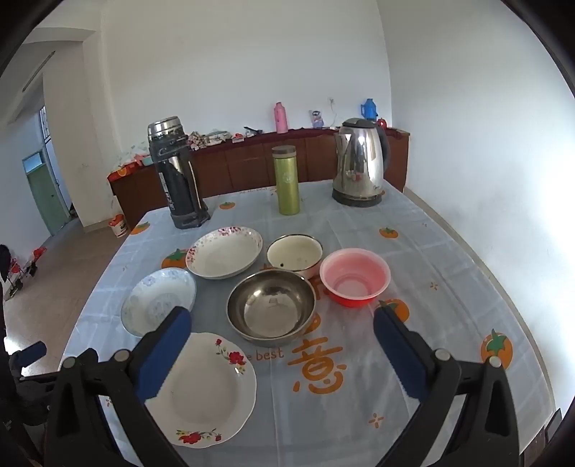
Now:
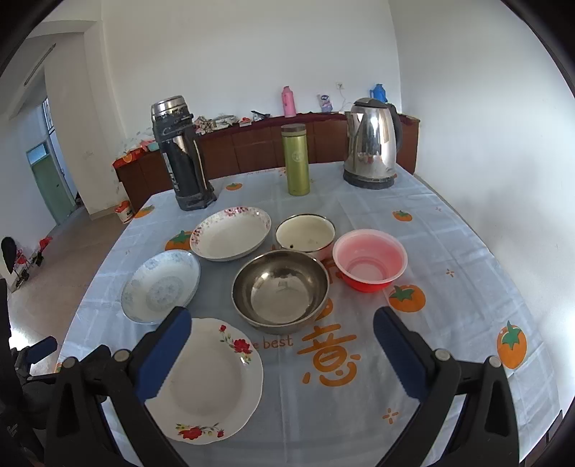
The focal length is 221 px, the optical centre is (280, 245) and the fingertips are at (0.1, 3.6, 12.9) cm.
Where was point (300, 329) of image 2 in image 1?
[290, 342]
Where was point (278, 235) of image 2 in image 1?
[269, 255]
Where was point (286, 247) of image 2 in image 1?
[277, 266]
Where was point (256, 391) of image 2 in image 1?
[250, 398]
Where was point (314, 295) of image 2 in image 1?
[302, 311]
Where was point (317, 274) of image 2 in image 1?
[305, 291]
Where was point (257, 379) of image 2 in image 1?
[250, 388]
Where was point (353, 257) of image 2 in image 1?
[339, 274]
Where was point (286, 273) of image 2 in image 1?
[276, 291]
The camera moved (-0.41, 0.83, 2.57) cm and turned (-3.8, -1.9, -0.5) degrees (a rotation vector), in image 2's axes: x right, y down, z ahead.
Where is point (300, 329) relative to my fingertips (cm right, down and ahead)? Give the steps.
Same point in image 1: (290, 342)
Lens distortion: small
Corrected for the turn = (290, 342) rotated by (3.8, 1.9, 0.5) degrees = (296, 325)
Disparity in x = 296 − 300 = -4 px, too small to triangulate
Depth by eye ≈ 26.2 cm
Right of the camera ≈ 2.4 cm
Down from the camera ≈ 10.5 cm
Offset = (right, down, depth) − fingertips = (2.4, 10.5, 26.2) − (0.1, 3.6, 12.9) = (2.3, 6.9, 13.3) cm
Between the fingers? no
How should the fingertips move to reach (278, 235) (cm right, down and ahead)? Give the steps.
Same point in image 1: (269, 255)
Lens distortion: small
Corrected for the turn = (269, 255) rotated by (3.8, 1.9, 0.5) degrees = (276, 240)
Disparity in y = 240 − 235 = 5 px, too small to triangulate
Depth by eye ≈ 38.3 cm
Right of the camera = (x − centre x) × depth ÷ focal length = (278 − 280) × 38.3 ÷ 221 = -0.3 cm
Down from the camera = (y − centre y) × depth ÷ focal length = (235 − 245) × 38.3 ÷ 221 = -1.7 cm
Offset = (right, down, depth) − fingertips = (-0.3, -1.7, 38.3) − (0.1, 3.6, 12.9) = (-0.4, -5.3, 25.4) cm
Between the fingers? no
